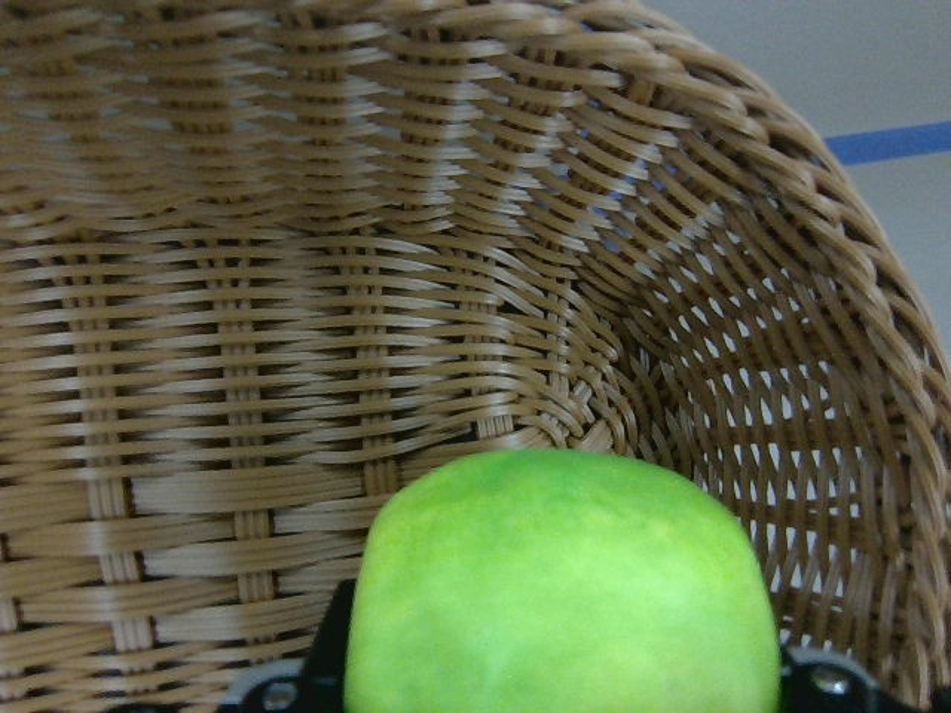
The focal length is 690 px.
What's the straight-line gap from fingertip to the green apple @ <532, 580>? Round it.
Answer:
about 6 centimeters
